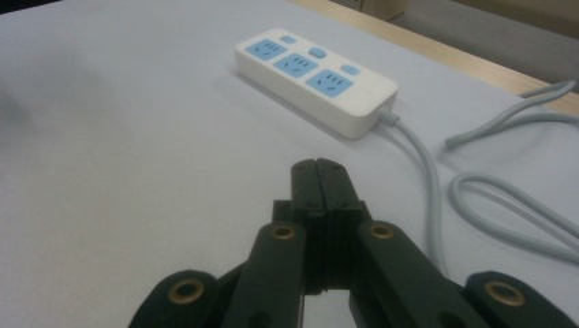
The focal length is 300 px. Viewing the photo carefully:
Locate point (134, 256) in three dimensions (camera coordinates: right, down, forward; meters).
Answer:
(-0.102, 0.061, 0.195)

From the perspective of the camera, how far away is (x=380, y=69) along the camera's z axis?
0.348 meters

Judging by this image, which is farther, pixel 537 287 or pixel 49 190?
pixel 49 190

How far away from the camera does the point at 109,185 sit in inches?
9.06

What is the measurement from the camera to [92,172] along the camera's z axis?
237mm

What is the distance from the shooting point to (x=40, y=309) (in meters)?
0.172

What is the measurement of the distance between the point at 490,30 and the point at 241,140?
218.3 centimetres

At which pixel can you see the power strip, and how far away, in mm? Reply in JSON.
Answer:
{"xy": [317, 78], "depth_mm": 278}

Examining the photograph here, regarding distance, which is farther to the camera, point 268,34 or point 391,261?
point 268,34

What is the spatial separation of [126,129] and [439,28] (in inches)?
80.59

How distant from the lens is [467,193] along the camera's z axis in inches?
9.24

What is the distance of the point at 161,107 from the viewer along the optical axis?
29.2 centimetres

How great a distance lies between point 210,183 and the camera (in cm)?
23.4

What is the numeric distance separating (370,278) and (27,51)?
18.05 inches

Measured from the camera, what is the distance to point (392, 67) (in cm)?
35.0

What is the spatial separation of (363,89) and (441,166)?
0.312 feet

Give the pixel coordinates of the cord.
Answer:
(430, 172)

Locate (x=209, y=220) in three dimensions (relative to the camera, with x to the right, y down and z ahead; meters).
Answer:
(-0.057, 0.041, 0.213)

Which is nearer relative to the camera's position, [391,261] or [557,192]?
[391,261]
